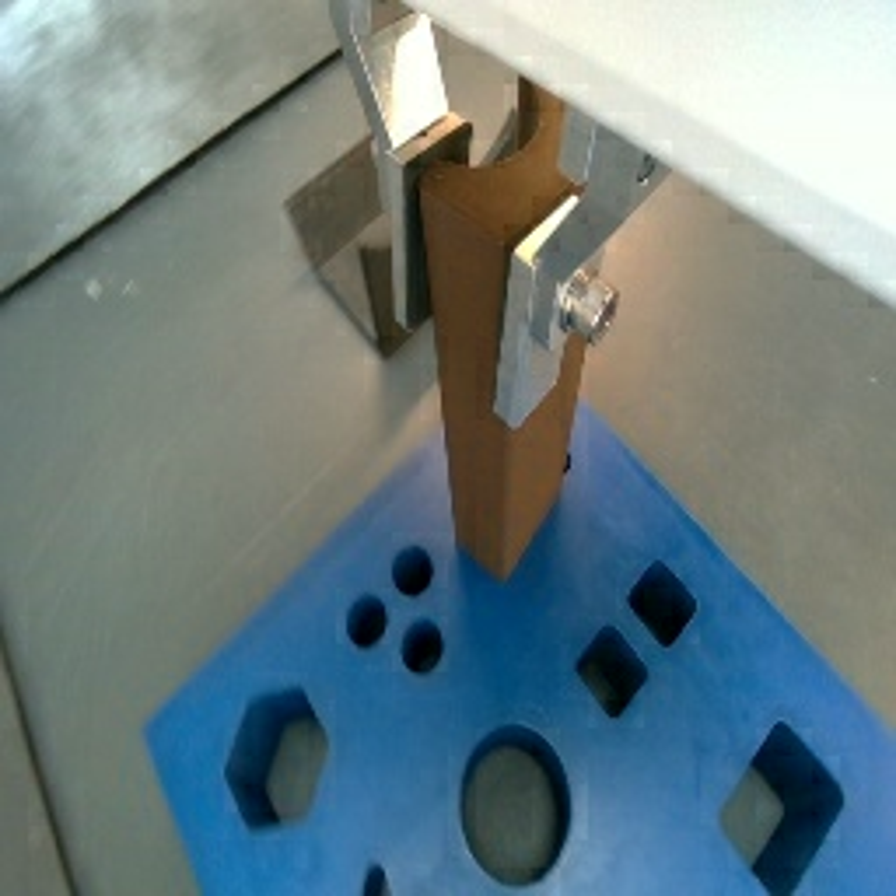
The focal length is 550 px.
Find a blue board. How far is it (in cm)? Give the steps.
Location: (628, 656)
Edge pixels: (218, 652), (813, 652)
Size in the image = 813 - 218 = 595 px
True size ~ 25.3 cm
Distance = focal length * true size / size in the image = 550 * 25.3 / 595 = 23.4 cm
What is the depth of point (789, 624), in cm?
22.8
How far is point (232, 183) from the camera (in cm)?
43.8
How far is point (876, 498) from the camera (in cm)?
29.8
